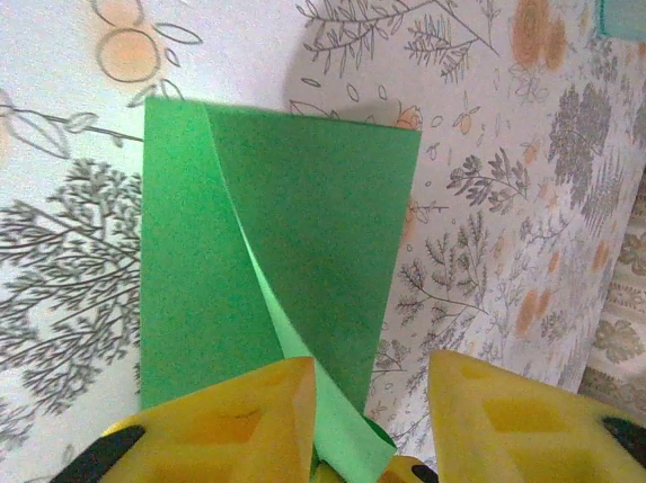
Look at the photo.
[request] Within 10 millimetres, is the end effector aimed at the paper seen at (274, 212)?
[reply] No.
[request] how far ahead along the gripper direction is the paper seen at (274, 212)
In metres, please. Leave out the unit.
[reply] 0.05
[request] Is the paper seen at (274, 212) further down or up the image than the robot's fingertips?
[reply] Up.
